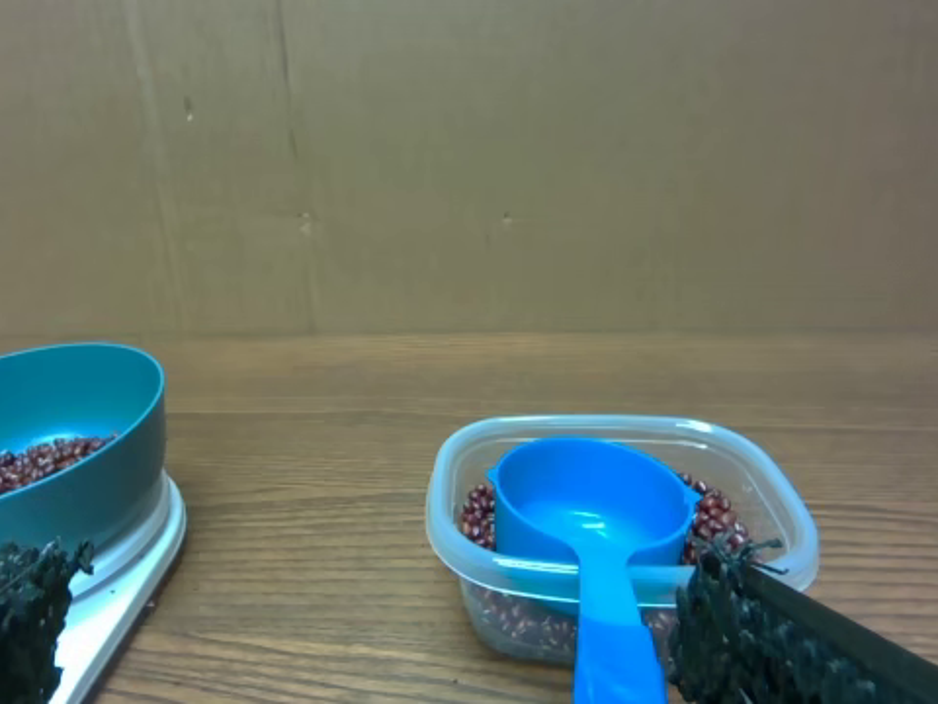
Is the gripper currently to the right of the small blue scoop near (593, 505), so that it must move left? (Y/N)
N
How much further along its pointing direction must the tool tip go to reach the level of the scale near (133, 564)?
~186 millimetres
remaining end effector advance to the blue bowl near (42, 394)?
~286 millimetres
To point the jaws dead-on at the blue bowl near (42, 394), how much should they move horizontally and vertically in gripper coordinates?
222 millimetres left, 126 millimetres down
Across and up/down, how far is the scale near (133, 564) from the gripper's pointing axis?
133 millimetres left, 174 millimetres down
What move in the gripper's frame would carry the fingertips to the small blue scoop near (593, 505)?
105 millimetres right, 132 millimetres down, 185 millimetres forward
